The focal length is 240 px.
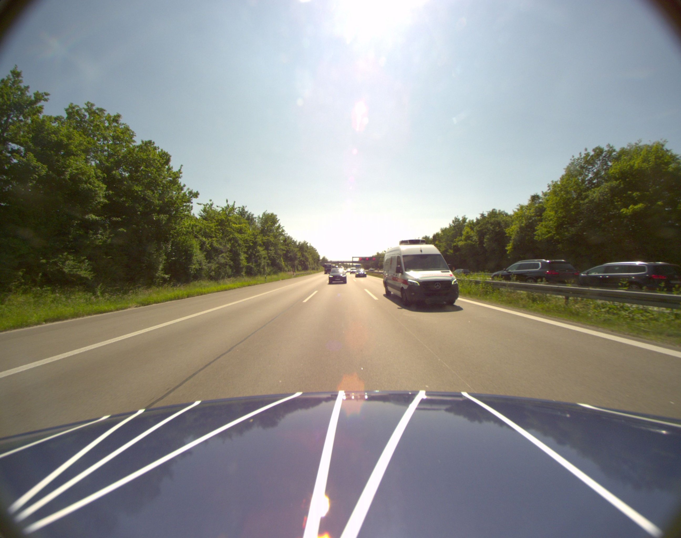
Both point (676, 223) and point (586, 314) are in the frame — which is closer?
point (586, 314)

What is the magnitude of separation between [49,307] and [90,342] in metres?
8.17

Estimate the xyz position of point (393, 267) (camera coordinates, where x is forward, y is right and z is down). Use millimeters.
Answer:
(13594, 2916, -221)

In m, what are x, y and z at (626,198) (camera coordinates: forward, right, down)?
(24.87, 29.59, -7.55)

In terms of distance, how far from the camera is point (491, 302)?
34.2 ft

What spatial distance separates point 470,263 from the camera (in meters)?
55.1

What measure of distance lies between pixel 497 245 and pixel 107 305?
52903 millimetres

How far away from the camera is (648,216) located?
22701 millimetres

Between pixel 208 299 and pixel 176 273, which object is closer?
pixel 208 299

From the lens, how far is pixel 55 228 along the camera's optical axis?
1203 cm

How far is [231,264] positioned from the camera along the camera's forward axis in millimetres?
29191

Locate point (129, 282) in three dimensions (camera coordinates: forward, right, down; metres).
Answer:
(16.54, -14.66, 0.74)

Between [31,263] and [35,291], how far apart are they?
4.31 feet

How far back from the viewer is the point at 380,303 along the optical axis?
11.0m

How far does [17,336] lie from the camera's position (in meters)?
7.26

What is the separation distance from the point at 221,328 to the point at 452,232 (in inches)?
2631

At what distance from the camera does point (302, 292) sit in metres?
17.6

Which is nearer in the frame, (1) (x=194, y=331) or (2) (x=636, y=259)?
(1) (x=194, y=331)

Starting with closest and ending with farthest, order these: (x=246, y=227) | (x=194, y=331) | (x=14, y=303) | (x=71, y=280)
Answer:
(x=194, y=331), (x=14, y=303), (x=71, y=280), (x=246, y=227)

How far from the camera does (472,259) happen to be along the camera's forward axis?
53628mm

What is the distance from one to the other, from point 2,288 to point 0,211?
3.38 metres

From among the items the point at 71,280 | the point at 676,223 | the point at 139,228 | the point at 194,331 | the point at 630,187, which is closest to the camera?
the point at 194,331

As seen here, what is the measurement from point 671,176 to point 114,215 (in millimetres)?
47136
